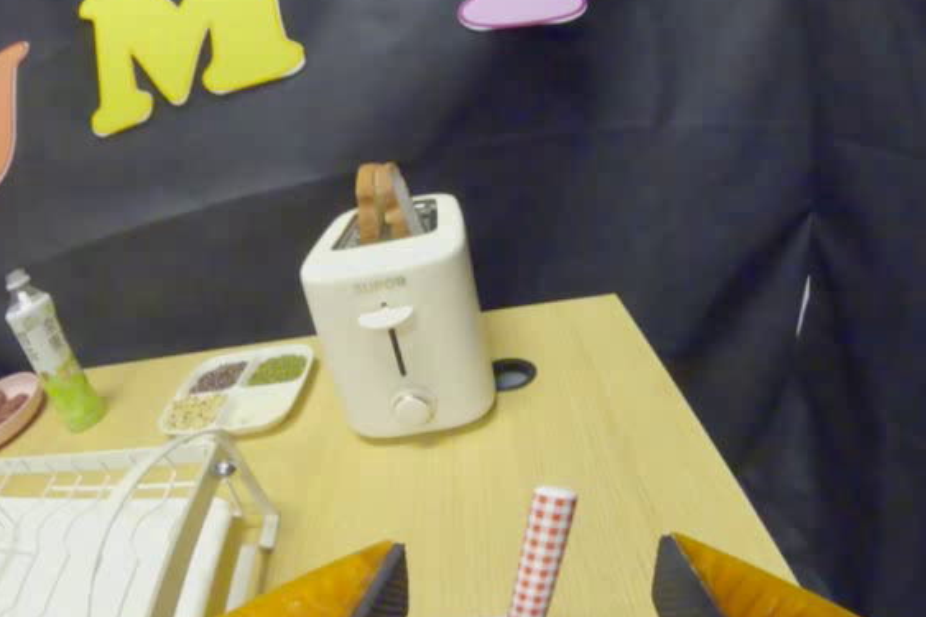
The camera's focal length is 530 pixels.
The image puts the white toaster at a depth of 34.0 centimeters.
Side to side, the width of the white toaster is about 11.6 centimeters.
